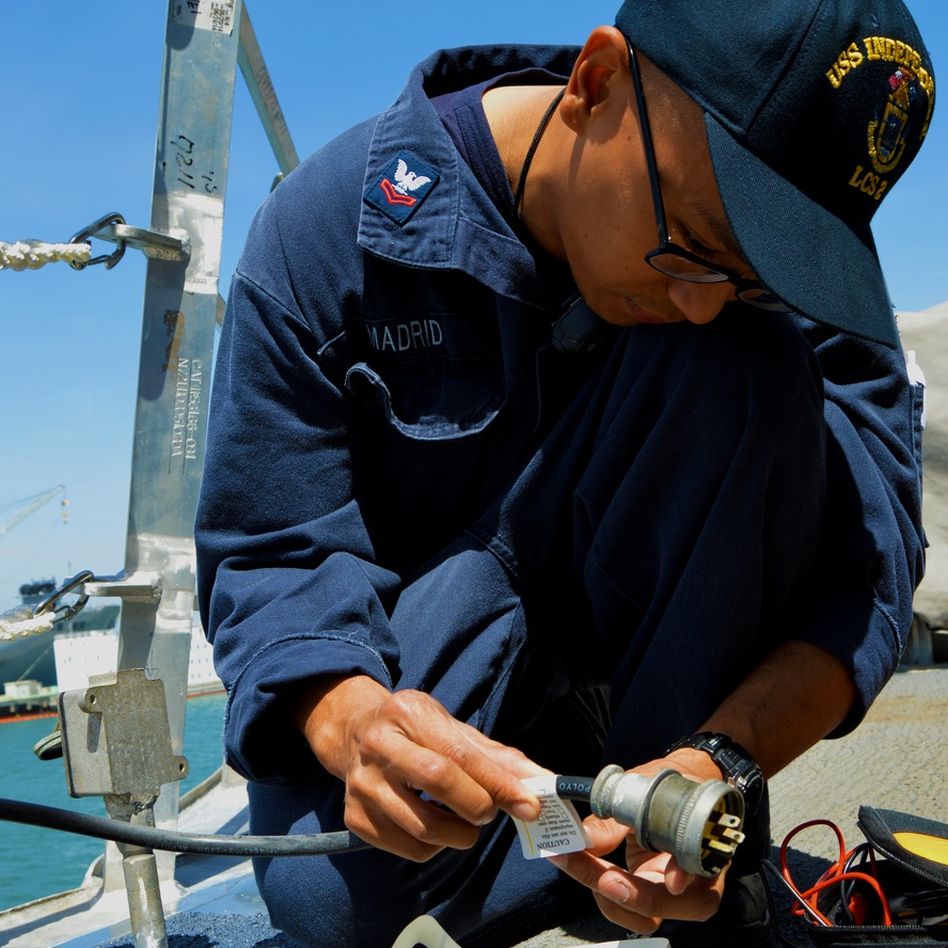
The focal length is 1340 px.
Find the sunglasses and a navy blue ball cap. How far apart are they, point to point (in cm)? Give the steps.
Sunglasses: at (670, 249), depth ≈ 76.3 cm
Navy blue ball cap: at (793, 101), depth ≈ 71.4 cm
Difference in the image plane ≈ 9.0 cm
Depth difference = 76.3 − 71.4 = 4.9 cm
Total distance = √(difference in the image plane² + depth difference²) = √(9.0² + 4.9²) = 10.2 cm
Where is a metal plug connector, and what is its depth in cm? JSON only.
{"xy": [674, 816], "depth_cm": 65.3}
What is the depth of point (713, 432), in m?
0.816
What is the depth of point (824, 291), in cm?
71.1
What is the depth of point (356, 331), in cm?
90.4
